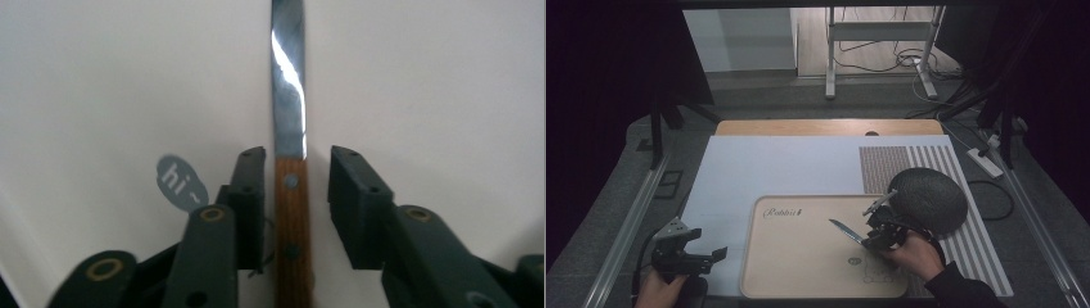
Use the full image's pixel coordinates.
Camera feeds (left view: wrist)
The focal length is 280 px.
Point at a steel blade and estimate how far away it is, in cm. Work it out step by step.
Location: (286, 82)
Endpoints: (272, 79), (303, 78)
Span in pixels = √((303 - 272)² + (79 - 78)²) = 31 px
Physical span ≈ 1.4 cm
Distance from the camera = focal length × physical span / span in pixels = 280 × 1.4 / 31 = 12.6 cm
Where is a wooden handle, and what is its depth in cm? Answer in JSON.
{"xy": [292, 217], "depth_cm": 11.5}
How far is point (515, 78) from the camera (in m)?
0.115
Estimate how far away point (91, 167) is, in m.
0.137
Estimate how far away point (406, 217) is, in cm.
6.8
